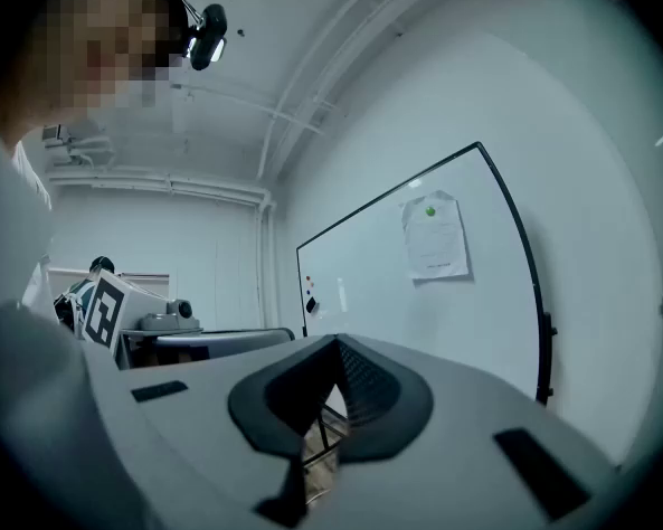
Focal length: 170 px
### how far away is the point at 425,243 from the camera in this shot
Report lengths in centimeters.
Estimated at 54.3 centimeters.

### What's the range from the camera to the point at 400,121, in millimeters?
It's roughly 943 millimeters from the lens.

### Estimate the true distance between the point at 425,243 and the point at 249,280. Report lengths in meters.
~2.031 meters

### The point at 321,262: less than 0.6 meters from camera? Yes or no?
no

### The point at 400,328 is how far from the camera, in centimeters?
Around 60.8 centimeters.

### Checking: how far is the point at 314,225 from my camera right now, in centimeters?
Close to 180.0 centimeters.

